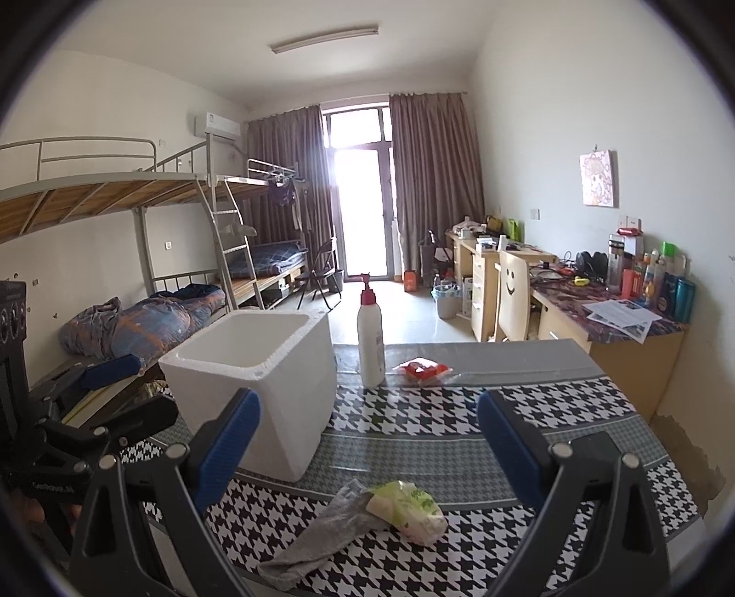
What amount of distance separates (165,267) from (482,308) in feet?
9.756

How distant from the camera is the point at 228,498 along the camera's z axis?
258mm

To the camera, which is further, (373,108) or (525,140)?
(373,108)

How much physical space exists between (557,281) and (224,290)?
7.224ft

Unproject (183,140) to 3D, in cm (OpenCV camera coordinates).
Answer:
(-217.0, -201.5, 229.8)

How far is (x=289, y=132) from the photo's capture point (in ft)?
11.133

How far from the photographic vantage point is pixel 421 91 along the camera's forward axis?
9.779ft

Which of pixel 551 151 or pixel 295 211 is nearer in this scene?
pixel 551 151

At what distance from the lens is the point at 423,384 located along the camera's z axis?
1.510 ft

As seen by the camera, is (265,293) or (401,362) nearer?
(401,362)

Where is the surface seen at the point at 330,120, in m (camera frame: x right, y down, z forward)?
(-0.554, -2.861, 3.450)

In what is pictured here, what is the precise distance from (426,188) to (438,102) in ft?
4.369

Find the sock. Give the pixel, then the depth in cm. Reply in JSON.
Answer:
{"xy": [322, 527], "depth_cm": 22.2}

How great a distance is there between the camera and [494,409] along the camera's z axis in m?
0.094

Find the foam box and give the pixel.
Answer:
[257,385]

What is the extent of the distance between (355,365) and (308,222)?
3.571m

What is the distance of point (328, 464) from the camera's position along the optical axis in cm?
32.4

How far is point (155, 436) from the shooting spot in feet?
1.133

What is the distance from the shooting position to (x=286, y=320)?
392mm
